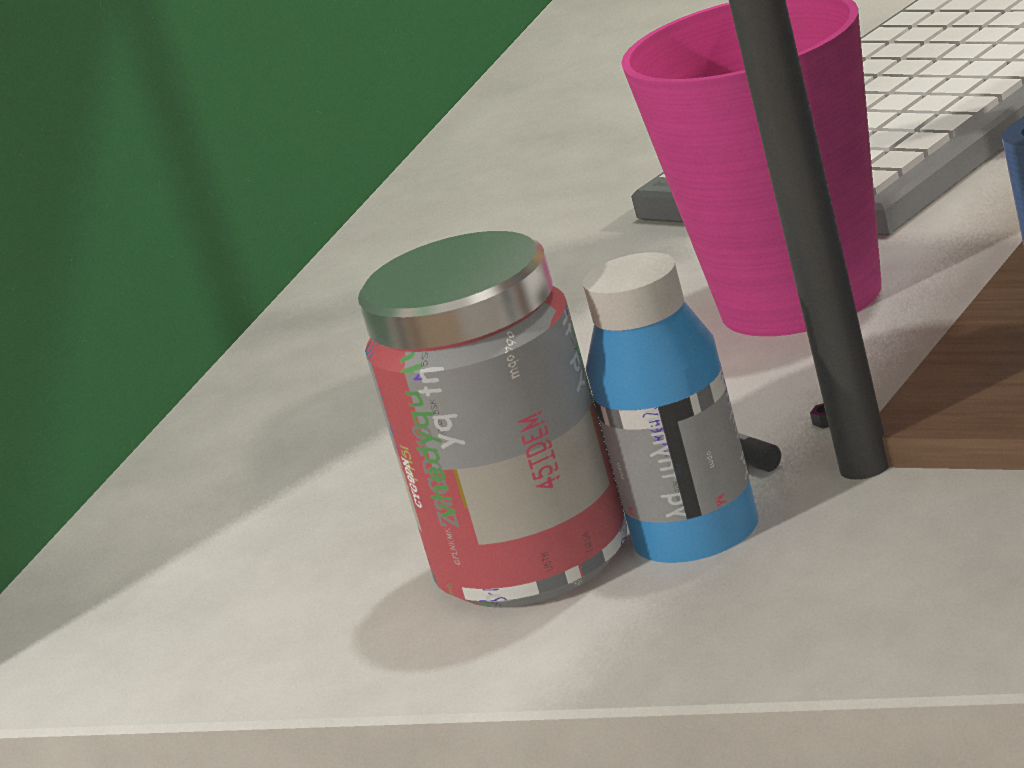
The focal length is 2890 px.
**Question:** What's the 3D distance the jar at pixel 492,419 to the bottle at pixel 665,413 in meters? Roughly is fine.
**Answer:** 0.06 meters or so.

**Question:** Please tell me the depth of the cup at pixel 732,160 as seen from the camera. (Unit: meters) Roughly is fine.
**Answer:** The camera is 1.04 meters from the cup at pixel 732,160.

**Question:** What's the additional depth of the spot at 410,152 compared with the spot at 830,37 in meters? Roughly is fine.
**Answer:** Roughly 0.35 meters farther from the camera.

